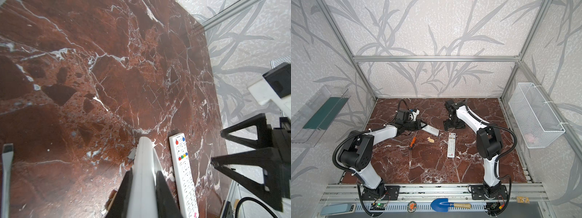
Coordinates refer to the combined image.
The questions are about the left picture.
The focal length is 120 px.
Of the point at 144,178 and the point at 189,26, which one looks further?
the point at 189,26

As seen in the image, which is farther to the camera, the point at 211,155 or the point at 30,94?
the point at 211,155

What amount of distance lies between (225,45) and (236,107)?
297 mm

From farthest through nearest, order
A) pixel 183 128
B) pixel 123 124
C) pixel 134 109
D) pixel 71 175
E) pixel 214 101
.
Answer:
pixel 214 101, pixel 183 128, pixel 134 109, pixel 123 124, pixel 71 175

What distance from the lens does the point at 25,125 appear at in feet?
0.383

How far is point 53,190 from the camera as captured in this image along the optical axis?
4.93 inches

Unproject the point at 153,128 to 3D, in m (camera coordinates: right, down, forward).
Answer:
(0.015, 0.036, 0.245)

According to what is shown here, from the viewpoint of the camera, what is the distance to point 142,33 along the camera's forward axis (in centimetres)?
26.0

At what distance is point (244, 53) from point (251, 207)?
73.9 cm

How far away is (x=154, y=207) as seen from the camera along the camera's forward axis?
0.062 m

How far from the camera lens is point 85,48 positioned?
168 millimetres

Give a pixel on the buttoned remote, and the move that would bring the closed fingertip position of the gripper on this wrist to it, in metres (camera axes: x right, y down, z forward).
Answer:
(183,170), offset (0.083, 0.073, 0.172)

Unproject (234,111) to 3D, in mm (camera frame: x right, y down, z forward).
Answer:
(453, 10, 628)

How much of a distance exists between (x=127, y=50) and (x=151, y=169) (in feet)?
0.634

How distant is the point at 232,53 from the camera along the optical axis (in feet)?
1.966

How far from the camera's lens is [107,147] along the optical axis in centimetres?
17.2

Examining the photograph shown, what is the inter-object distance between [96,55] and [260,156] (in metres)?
0.245

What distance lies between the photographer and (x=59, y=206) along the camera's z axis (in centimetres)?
12.6
